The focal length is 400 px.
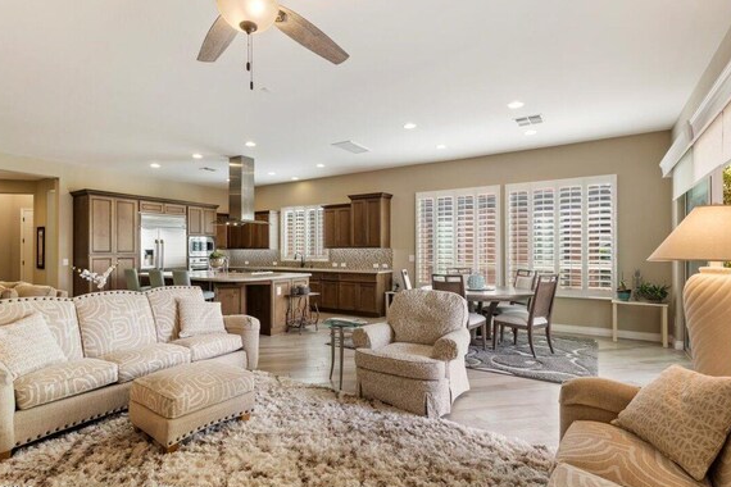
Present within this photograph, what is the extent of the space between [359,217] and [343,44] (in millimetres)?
5181

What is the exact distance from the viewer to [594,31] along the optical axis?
3074 mm

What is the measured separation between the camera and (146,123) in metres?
5.10

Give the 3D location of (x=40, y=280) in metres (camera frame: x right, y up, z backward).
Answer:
(-6.40, -0.72, -7.65)

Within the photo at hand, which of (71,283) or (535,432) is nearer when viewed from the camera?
(535,432)

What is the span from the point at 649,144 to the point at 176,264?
28.9 feet

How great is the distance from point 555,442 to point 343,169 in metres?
6.53

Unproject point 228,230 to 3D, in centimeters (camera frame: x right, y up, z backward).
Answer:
(-359, 35, -1037)

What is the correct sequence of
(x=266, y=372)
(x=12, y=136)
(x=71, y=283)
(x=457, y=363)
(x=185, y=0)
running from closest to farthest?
(x=185, y=0), (x=457, y=363), (x=266, y=372), (x=12, y=136), (x=71, y=283)

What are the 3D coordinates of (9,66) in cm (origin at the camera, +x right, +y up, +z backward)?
(-315, 157, -343)

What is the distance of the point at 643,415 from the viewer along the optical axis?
181cm

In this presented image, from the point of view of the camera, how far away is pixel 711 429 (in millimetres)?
1560

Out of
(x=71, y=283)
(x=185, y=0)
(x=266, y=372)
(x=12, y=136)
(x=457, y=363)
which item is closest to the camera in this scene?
(x=185, y=0)

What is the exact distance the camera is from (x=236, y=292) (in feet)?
20.0

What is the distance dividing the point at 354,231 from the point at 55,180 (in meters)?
5.71

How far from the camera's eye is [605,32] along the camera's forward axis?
3099mm

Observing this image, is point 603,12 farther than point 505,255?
No

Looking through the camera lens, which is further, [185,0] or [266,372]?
[266,372]

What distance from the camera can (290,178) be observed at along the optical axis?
9303 millimetres

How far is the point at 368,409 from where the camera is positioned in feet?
10.5

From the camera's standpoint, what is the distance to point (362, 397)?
11.2ft

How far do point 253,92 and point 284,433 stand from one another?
328cm

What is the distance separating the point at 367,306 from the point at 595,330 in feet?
12.6
